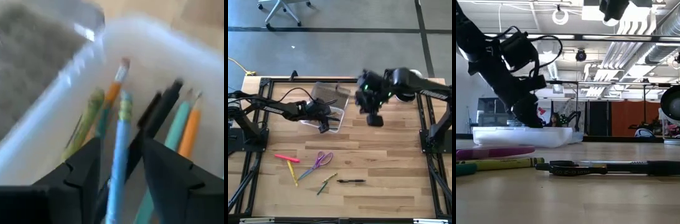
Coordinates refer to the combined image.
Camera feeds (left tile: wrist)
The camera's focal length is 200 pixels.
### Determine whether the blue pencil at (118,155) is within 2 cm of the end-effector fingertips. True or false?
True

